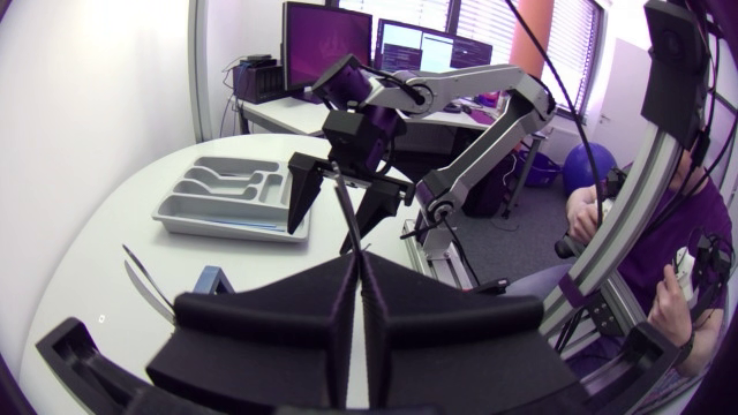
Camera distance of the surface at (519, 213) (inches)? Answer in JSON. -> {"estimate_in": 75.5}
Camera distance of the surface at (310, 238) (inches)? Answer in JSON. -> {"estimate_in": 21.1}
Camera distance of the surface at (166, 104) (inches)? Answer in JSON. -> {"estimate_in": 34.4}
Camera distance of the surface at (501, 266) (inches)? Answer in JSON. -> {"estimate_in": 55.9}
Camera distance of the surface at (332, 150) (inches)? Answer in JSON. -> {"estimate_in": 12.0}
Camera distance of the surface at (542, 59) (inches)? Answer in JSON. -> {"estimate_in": 63.9}
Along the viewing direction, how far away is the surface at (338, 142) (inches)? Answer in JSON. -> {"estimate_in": 11.2}
